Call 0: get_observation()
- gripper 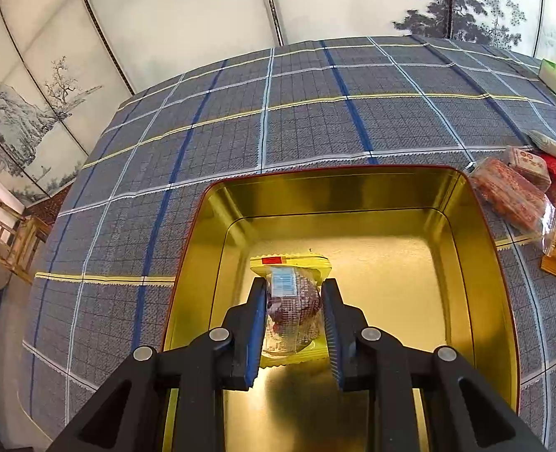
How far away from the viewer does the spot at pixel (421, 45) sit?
35.9 cm
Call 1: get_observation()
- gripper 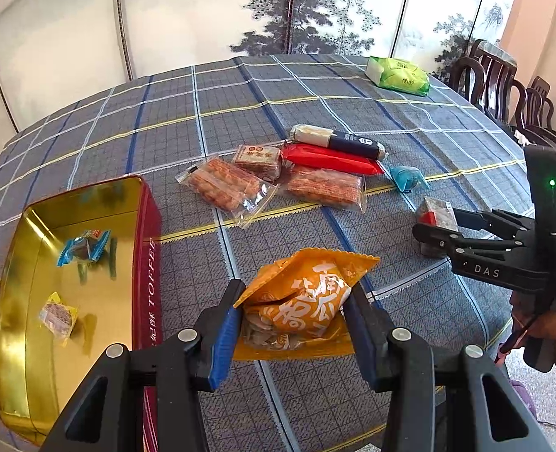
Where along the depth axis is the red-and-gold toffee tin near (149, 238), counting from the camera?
19.6 cm
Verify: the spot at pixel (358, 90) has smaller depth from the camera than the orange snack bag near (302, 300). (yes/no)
no
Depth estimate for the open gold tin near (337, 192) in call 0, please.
17.3 cm
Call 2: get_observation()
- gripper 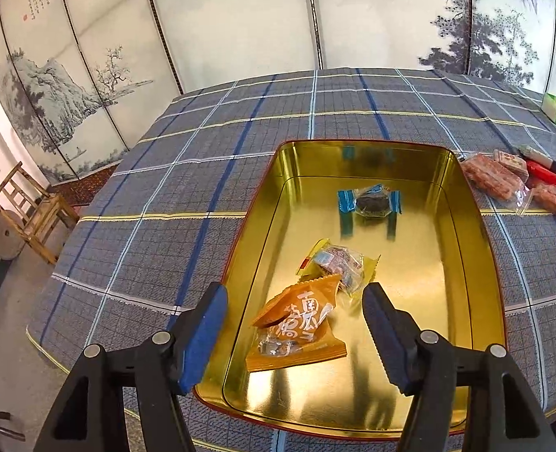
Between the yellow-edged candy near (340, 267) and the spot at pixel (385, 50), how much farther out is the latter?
41.7 cm
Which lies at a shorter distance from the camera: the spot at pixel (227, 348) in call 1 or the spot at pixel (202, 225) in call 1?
the spot at pixel (227, 348) in call 1
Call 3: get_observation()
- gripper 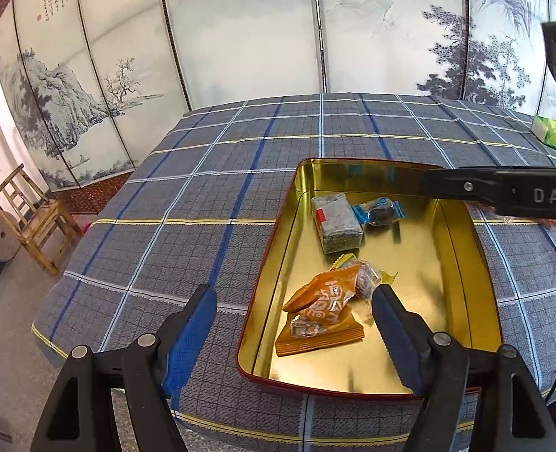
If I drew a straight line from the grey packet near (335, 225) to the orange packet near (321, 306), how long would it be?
8.8 cm
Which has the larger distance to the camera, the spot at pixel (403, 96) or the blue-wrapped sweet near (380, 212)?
the spot at pixel (403, 96)
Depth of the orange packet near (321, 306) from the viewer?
17.0 cm
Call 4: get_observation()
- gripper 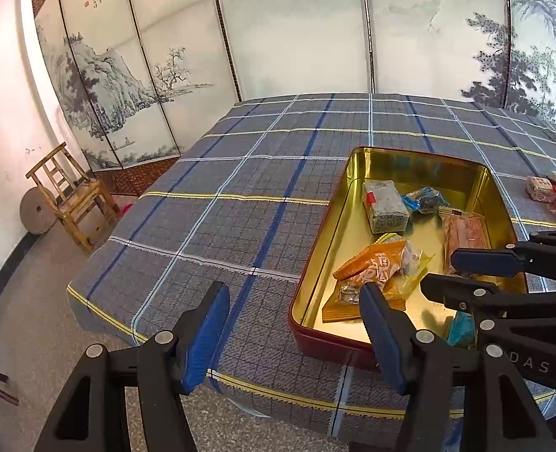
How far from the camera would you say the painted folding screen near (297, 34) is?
66.4 cm
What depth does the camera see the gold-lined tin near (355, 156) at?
29.1 cm
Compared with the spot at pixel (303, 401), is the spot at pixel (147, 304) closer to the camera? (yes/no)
no
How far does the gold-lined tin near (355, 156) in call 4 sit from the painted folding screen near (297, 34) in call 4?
65.8 cm
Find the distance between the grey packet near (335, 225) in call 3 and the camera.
23.3 cm
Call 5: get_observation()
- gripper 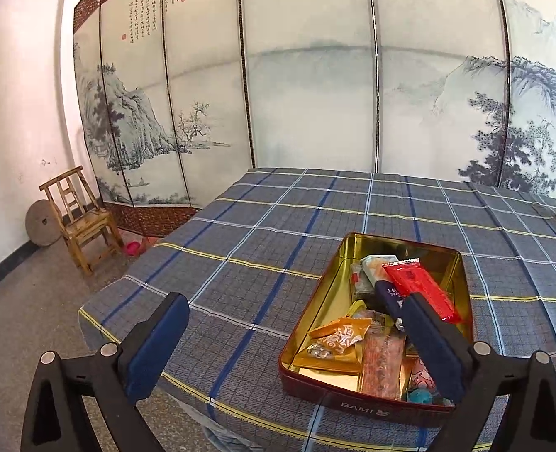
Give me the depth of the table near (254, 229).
49.9 cm
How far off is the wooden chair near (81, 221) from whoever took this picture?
148.0 cm
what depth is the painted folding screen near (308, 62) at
76.5 cm
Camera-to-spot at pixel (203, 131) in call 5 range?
110.5 cm
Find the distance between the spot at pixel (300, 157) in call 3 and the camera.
38.4 cm
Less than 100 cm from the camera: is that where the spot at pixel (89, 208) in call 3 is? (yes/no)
no
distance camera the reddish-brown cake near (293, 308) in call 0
10.5 cm
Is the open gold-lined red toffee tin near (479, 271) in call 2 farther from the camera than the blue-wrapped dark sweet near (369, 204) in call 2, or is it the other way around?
the blue-wrapped dark sweet
